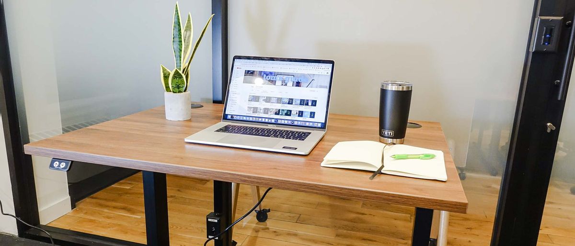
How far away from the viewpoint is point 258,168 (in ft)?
2.91

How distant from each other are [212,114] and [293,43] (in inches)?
22.4

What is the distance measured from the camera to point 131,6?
1988mm

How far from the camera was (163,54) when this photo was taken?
6.73 feet

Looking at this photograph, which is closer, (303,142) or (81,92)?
(303,142)

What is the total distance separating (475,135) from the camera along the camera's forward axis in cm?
168

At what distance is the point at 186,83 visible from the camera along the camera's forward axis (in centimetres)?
136

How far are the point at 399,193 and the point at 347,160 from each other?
163mm

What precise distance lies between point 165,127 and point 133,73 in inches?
39.5

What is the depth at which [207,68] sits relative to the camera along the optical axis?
1.98 metres

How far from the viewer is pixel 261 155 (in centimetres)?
99

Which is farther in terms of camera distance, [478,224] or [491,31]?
[478,224]

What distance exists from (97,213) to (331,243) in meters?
1.21

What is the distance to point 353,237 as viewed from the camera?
5.91ft

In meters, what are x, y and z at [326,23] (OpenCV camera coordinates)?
(0.17, -0.45, 1.73)

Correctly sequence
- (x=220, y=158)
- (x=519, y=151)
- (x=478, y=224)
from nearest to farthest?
(x=220, y=158), (x=519, y=151), (x=478, y=224)

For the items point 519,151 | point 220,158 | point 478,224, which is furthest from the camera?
point 478,224

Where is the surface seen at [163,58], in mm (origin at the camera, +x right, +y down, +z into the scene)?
(-655, -341, 2057)

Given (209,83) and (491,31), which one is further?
(209,83)

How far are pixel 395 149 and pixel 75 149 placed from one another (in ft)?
2.70

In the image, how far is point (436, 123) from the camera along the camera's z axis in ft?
4.63

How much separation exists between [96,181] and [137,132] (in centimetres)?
127

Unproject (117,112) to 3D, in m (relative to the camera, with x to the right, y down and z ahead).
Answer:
(-0.93, -0.06, 2.12)
